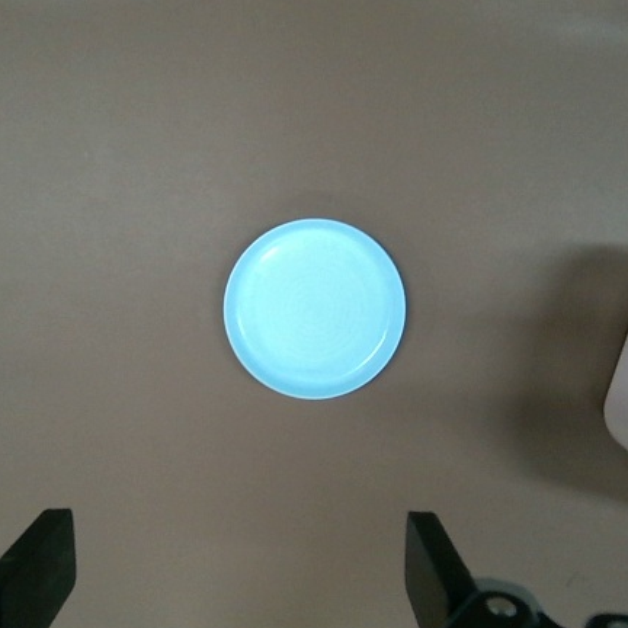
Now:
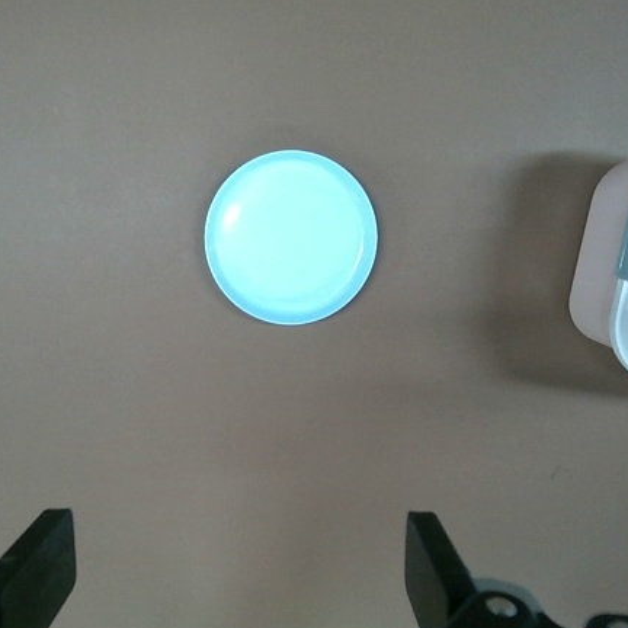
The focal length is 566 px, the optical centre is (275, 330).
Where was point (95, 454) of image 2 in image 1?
[92, 503]
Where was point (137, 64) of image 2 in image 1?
[173, 114]
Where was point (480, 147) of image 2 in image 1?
[524, 232]
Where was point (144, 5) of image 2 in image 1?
[186, 55]
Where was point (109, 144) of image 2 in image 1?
[137, 193]
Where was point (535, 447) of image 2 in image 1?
[553, 550]
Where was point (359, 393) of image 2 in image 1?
[370, 473]
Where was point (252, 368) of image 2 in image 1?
[261, 435]
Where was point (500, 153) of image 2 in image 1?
[545, 240]
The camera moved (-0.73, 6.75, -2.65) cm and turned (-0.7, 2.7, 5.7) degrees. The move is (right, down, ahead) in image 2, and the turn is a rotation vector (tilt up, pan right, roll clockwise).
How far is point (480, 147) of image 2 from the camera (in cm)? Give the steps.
In image 1: (524, 232)
Lens distortion: small
Corrected for the turn = (524, 232) rotated by (0.7, -2.7, -5.7) degrees = (482, 204)
Disparity in y = 204 − 147 = 57 px
Pixels from centre = 204 − 330 = -126 px
Depth = (focal length × move down − pixels from centre × move ahead) / disparity = (566 × 6.75 − (-126) × (-2.65)) / 57 = (3820.5 − 333.9) / 57 = 3486.6 / 57 = 61.2 cm
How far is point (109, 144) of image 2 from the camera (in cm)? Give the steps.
In image 1: (137, 193)
Lens distortion: small
Corrected for the turn = (137, 193) rotated by (0.7, -2.7, -5.7) degrees = (94, 200)
Disparity in y = 200 − 144 = 56 px
Pixels from centre = 200 − 330 = -130 px
Depth = (focal length × move down − pixels from centre × move ahead) / disparity = (566 × 6.75 − (-130) × (-2.65)) / 56 = (3820.5 − 344.5) / 56 = 3476 / 56 = 62.1 cm
